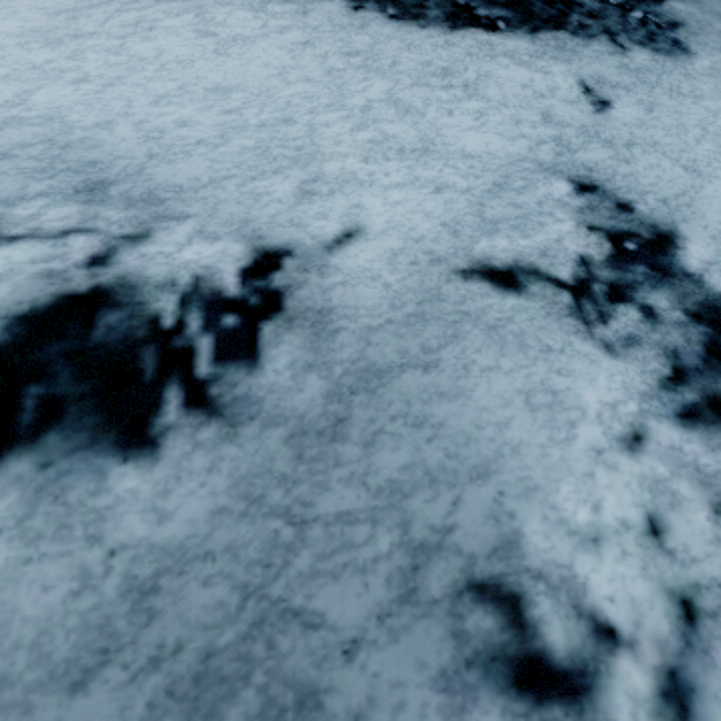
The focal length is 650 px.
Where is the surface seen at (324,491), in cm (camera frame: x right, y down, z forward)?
(-3, 13, 71)

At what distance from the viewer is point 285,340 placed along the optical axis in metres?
0.82

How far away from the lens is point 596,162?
1145mm

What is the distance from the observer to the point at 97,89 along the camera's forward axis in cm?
122

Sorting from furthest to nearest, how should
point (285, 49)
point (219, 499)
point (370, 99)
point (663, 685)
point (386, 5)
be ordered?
point (386, 5) → point (285, 49) → point (370, 99) → point (219, 499) → point (663, 685)

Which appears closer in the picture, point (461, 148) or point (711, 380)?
point (711, 380)

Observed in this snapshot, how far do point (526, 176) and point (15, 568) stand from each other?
2.91 ft

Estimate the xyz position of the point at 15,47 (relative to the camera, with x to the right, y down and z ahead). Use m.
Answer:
(-0.67, -0.63, 1.34)

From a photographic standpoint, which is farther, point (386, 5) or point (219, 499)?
point (386, 5)

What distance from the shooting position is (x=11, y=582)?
2.18 ft

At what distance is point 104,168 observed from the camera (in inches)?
40.5

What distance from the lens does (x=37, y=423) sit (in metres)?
0.75

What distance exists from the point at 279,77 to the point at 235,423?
2.72 feet

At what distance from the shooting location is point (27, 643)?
0.64 m

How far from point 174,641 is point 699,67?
172cm

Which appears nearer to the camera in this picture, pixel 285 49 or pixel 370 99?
pixel 370 99

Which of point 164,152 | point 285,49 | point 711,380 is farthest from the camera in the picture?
point 285,49

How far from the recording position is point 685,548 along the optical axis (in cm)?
66

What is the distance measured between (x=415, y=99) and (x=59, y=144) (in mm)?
628

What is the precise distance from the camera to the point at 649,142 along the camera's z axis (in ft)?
4.02

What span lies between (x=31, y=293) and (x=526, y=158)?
80 cm

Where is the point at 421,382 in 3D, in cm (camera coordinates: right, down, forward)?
(8, 2, 78)

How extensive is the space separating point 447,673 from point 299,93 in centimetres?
104
